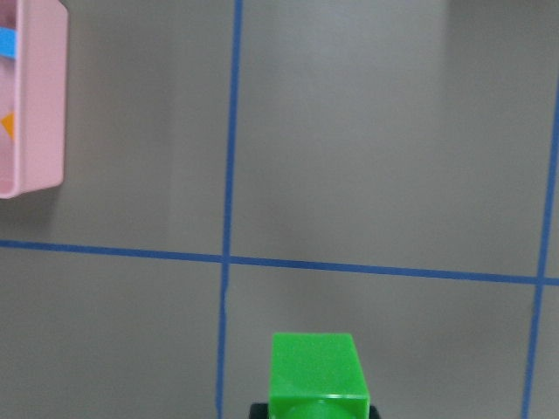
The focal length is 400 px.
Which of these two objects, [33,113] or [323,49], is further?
[323,49]

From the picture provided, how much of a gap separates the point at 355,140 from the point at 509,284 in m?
0.269

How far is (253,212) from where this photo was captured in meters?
0.517

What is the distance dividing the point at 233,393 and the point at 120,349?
16.2 centimetres

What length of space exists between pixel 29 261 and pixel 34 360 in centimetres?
13.6

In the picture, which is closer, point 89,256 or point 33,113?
point 33,113

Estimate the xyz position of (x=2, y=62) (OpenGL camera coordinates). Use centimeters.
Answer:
(-35.3, 18.5, -50.9)

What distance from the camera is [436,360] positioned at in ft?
1.722

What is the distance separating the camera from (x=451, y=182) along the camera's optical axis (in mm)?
506

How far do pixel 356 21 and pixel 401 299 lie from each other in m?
0.353

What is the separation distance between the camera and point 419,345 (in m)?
0.524

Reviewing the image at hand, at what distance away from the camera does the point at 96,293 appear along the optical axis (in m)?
0.532

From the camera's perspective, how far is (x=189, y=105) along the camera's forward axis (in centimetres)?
50.8

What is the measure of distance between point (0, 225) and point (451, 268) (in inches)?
23.14

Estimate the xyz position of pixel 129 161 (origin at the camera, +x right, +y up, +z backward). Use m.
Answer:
(-0.193, 0.059, -0.516)

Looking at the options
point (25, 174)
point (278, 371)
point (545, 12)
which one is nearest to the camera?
point (278, 371)

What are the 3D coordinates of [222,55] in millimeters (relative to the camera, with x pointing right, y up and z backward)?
(-72, 190, -502)

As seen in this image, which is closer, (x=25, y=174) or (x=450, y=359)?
(x=25, y=174)

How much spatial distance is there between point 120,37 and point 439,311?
1.747 ft

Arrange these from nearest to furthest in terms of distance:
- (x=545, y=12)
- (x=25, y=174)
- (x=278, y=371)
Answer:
(x=278, y=371), (x=25, y=174), (x=545, y=12)

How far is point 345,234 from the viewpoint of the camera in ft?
1.691

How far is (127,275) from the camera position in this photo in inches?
20.80

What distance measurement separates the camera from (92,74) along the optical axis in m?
0.508
